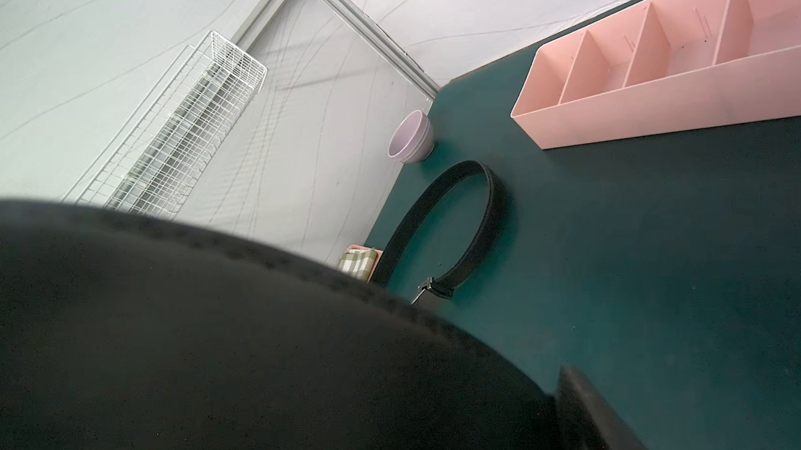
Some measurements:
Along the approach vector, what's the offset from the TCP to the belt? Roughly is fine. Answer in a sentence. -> The belt is 29 cm ahead.
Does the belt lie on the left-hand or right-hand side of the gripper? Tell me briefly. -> Should be left.
